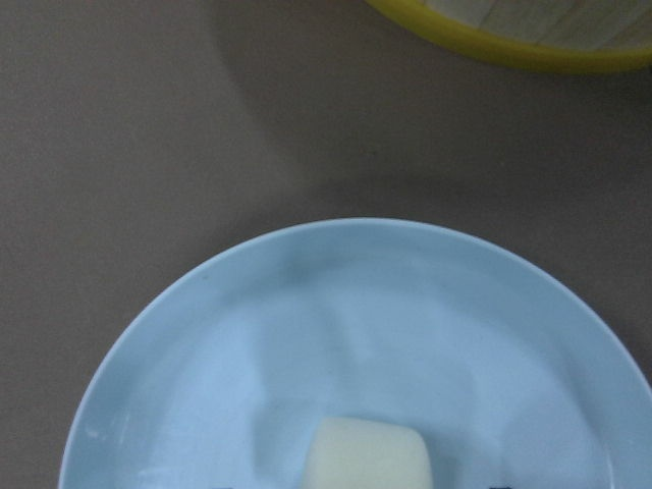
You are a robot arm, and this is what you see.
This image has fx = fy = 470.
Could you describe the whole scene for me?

The view looks down on a plain grey-brown surface holding a light blue round plate, which is cut off by the bottom of the picture. A pale, soft-cornered item rests on the plate. In the upper right corner is part of a round container with a yellow rim and a light, wood-like interior.

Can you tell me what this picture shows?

A pale blue plate with a whitish, rounded block-like item on it sits on a grey-brown surface, with part of a yellow-rimmed container at the top right.

Report the depth value at the plate seen at (337, 335). Answer in a sentence.

The estimated depth of the plate seen at (337, 335) from the camera is 15.6 cm.

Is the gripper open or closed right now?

It appears to be open, as the two dark tips just visible at the bottom edge are well apart.

Point (240, 255) — depth? Answer in a sentence.

Point (240, 255) lies at roughly 14.0 cm from the camera.

Does the gap between the lens and the bun seen at (368, 456) exceed 20 cm?

nope

